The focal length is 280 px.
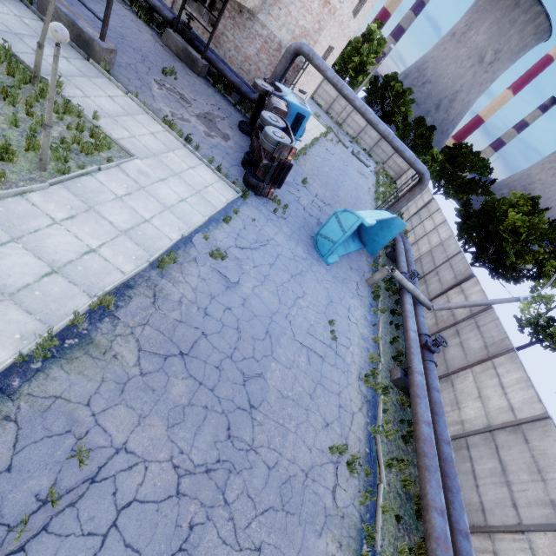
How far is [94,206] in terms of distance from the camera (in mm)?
7578

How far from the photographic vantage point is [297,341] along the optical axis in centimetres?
939

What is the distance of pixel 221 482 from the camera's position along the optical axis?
566 cm

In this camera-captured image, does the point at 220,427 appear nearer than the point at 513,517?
Yes

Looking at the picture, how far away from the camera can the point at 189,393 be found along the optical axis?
6.28m

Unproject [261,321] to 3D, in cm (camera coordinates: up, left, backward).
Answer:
(-138, 54, -891)

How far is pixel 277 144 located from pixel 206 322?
8.20 meters

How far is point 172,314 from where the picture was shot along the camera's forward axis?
7.16m

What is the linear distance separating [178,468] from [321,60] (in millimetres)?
20555

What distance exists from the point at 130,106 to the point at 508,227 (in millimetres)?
23587

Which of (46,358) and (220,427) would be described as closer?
(46,358)

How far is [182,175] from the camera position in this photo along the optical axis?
10812mm

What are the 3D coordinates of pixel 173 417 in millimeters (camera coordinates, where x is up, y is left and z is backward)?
(-2911, 2186, -5805)

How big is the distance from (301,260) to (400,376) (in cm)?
630

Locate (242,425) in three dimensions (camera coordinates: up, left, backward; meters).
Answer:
(-3.50, 0.84, -6.61)

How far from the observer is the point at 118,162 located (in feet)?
29.1

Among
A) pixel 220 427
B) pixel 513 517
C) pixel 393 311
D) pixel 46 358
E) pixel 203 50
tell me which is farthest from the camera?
pixel 203 50

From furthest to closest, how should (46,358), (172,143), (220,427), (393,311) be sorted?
(393,311), (172,143), (220,427), (46,358)

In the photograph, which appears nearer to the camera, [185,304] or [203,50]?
[185,304]

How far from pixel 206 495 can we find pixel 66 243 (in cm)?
627

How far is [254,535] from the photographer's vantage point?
5.48 meters

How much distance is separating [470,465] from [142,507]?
10.9 meters

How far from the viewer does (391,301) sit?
633 inches
